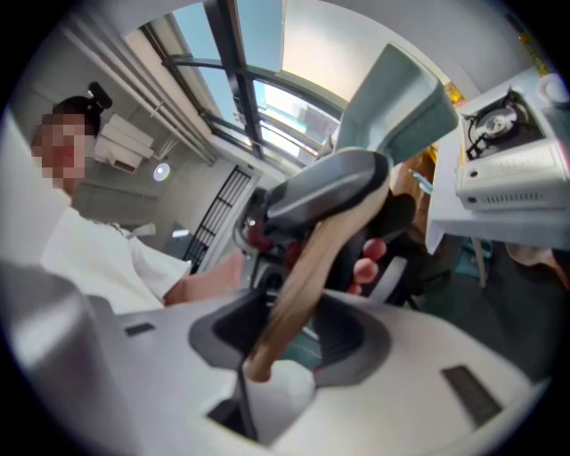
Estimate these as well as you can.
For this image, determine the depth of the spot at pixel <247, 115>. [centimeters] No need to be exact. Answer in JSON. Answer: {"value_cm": 174}
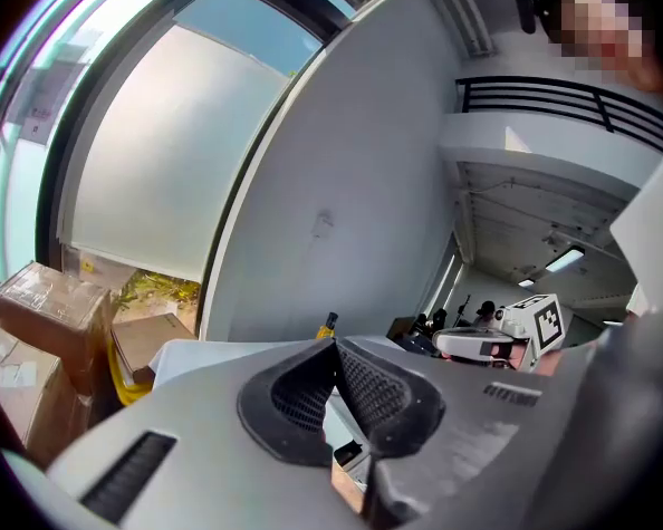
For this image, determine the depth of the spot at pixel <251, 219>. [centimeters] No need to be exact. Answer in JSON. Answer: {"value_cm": 56}
